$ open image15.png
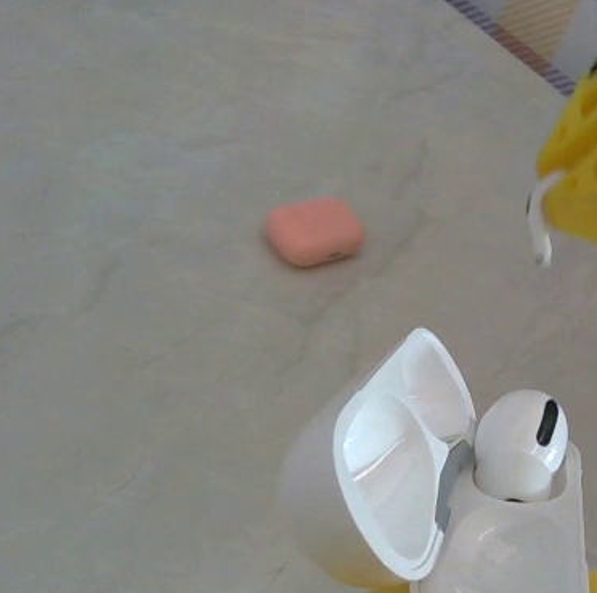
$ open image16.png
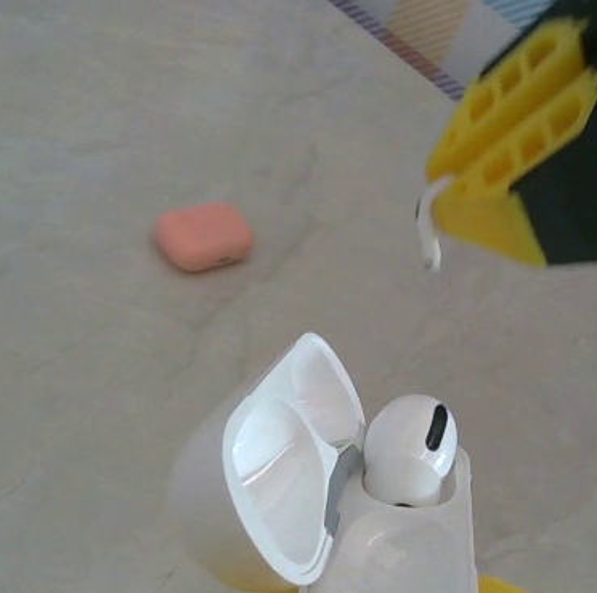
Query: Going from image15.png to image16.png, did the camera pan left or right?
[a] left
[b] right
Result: [b]
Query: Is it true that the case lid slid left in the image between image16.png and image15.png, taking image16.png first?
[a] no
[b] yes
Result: [a]
